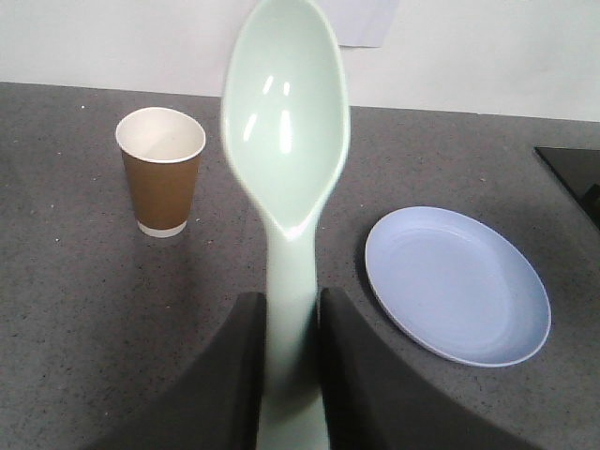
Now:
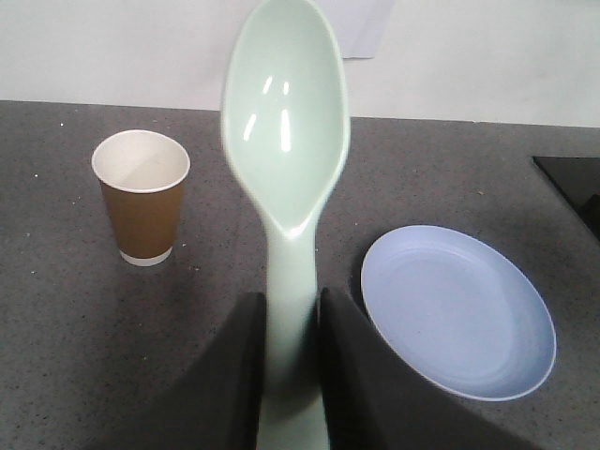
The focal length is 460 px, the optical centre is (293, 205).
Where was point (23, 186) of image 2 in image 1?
[47, 162]
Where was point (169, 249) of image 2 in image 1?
[184, 222]
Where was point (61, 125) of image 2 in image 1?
[82, 107]
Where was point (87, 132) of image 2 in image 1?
[106, 115]
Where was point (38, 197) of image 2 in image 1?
[61, 172]
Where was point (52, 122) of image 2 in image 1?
[73, 105]
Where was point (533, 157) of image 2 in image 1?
[536, 148]
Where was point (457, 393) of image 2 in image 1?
[455, 358]
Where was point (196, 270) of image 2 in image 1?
[209, 243]
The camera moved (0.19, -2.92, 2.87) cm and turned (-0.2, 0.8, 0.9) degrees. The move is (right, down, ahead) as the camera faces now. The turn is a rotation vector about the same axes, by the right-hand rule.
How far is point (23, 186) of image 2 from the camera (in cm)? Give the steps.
Match in image 1: (47, 162)
Lens distortion: small
Without the rotation = (47, 162) rotated by (0.2, -0.8, -0.9) degrees = (38, 164)
Shift in y = 164 - 186 = -22 px
Pixels from centre = 164 - 205 = -41 px
Depth = (focal length × move down - pixels from centre × move ahead) / shift = (460 × (-2.92) - (-41) × 2.87) / (-22) = (-1343.2 - (-117.67)) / (-22) = -1225.53 / (-22) = 55.7 cm
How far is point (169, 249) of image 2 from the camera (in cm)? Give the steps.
Match in image 1: (184, 222)
Lens distortion: small
Without the rotation = (184, 222) rotated by (0.2, -0.8, -0.9) degrees = (177, 222)
Shift in y = 222 - 249 = -27 px
Pixels from centre = 222 - 205 = 17 px
Depth = (focal length × move down - pixels from centre × move ahead) / shift = (460 × (-2.92) - 17 × 2.87) / (-27) = (-1343.2 - 48.79) / (-27) = -1391.99 / (-27) = 51.6 cm
